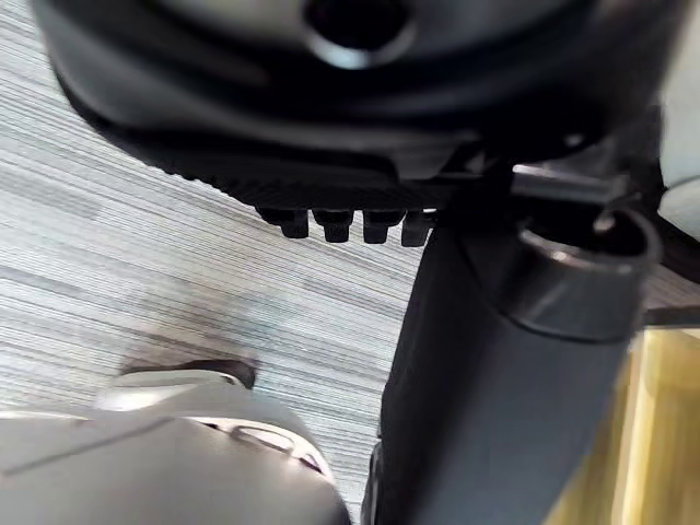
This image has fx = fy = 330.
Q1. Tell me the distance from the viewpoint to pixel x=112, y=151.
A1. 47.9 centimeters

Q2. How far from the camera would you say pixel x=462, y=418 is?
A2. 4.8 centimeters

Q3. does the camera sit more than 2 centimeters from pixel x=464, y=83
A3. yes

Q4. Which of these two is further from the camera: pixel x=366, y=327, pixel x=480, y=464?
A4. pixel x=366, y=327

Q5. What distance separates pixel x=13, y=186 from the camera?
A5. 43.7 centimeters

